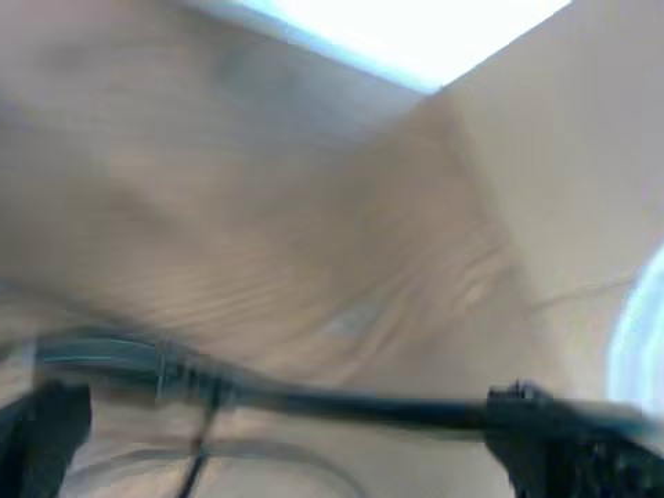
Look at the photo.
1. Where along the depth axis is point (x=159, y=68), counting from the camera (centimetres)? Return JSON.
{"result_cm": 30.8}
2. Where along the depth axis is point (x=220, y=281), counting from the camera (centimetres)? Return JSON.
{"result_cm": 28.5}
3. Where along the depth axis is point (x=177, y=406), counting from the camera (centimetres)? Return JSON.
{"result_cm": 23.3}
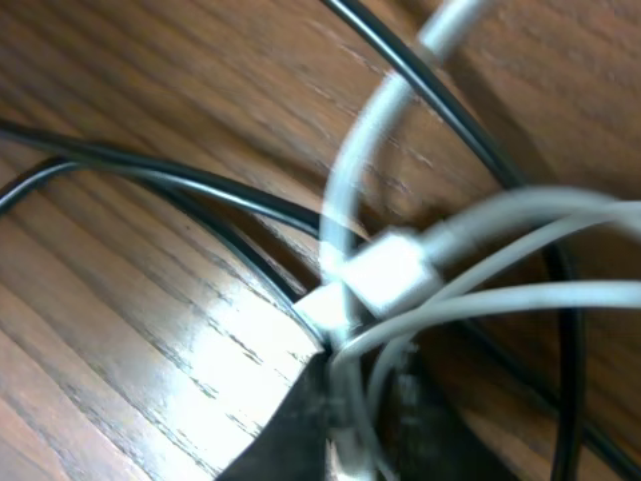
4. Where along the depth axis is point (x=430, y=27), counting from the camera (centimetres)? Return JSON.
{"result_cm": 8.6}
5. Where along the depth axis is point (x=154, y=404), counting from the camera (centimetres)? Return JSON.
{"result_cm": 11.8}
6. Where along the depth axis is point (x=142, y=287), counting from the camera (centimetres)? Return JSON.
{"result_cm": 11.4}
